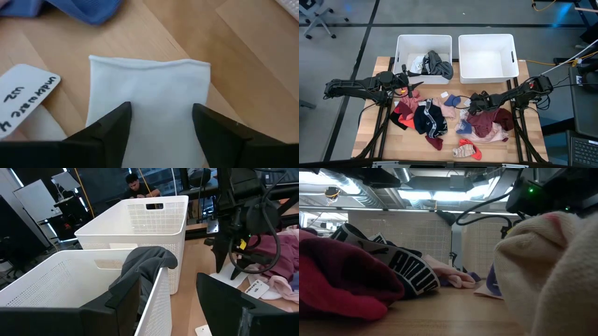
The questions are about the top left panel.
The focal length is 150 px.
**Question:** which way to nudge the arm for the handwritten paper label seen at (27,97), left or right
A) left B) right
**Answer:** A

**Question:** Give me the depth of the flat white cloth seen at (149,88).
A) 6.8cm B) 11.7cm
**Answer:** B

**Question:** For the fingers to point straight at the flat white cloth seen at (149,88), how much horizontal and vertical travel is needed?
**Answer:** Left: 1.0cm / up: 1.1cm.

